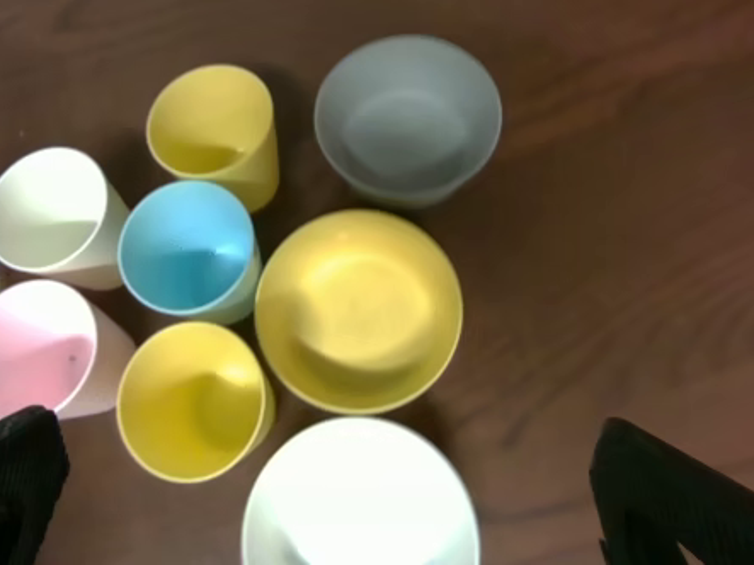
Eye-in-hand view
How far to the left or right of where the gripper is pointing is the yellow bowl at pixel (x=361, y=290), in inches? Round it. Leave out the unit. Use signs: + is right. 1
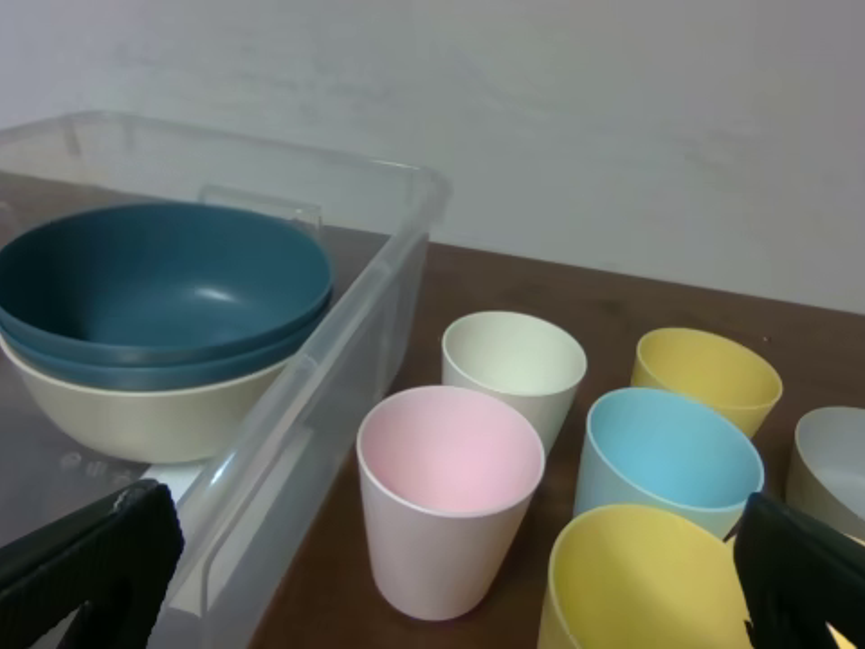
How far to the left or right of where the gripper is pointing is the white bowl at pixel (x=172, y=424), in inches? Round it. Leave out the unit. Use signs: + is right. -5
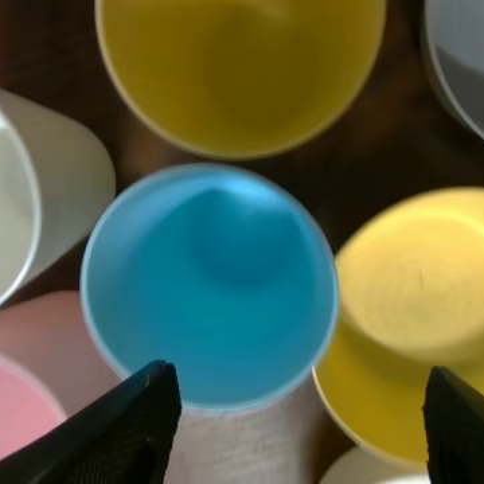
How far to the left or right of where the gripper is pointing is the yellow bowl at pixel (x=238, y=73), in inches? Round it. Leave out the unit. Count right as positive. -1
